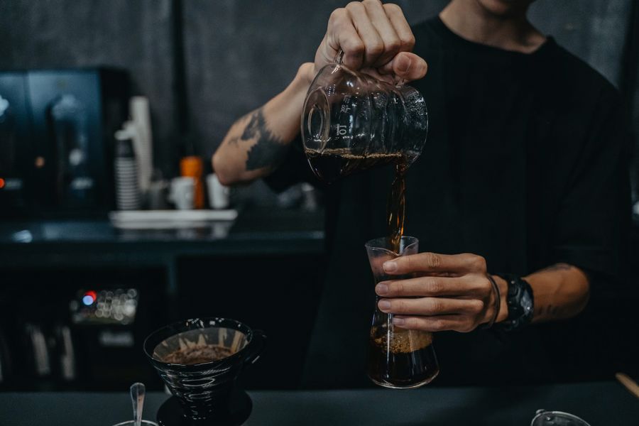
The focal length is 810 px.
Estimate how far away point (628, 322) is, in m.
1.472
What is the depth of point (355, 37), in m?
0.900
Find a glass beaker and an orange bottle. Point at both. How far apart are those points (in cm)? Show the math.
Glass beaker: pixel (394, 340), depth ≈ 88.7 cm
Orange bottle: pixel (196, 174), depth ≈ 187.6 cm
Difference across the image ≈ 43.4 cm
Depth difference = 187.6 − 88.7 = 98.9 cm
Straight-line distance = √(difference across the image² + depth difference²) = √(43.4² + 98.9²) = 108.0 cm
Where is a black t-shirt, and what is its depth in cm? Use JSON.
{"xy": [483, 197], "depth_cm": 117.3}
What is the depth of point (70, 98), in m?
1.794
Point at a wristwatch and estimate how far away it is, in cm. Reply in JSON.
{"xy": [517, 303], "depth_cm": 99.3}
